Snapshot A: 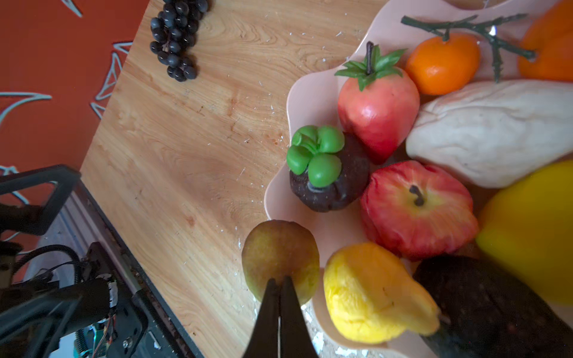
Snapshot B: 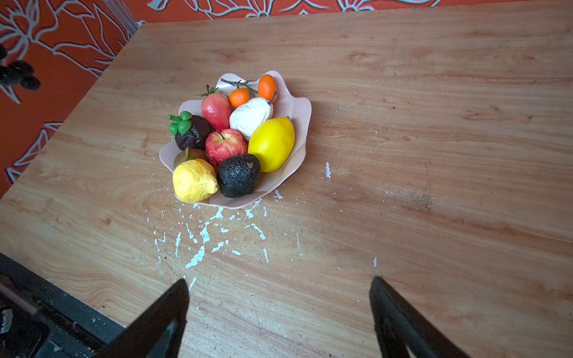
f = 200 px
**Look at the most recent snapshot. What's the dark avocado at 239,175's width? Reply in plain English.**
Looks like 2.3 in.

